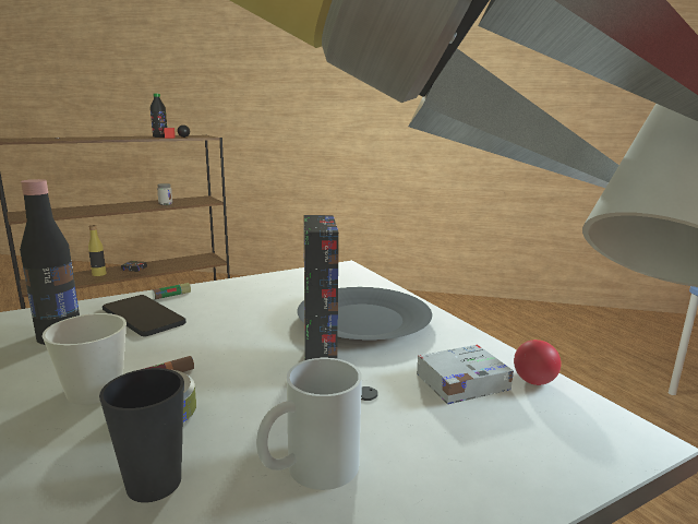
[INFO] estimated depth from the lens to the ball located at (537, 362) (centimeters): 61.5
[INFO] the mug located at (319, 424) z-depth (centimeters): 44.0
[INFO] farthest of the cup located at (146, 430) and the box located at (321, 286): box
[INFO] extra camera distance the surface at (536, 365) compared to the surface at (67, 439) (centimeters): 9.2
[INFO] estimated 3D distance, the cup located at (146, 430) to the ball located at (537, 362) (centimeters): 44.5
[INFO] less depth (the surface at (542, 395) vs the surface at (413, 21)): surface at (413, 21)
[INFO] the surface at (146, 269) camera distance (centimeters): 243.4
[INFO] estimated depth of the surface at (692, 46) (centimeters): 18.6
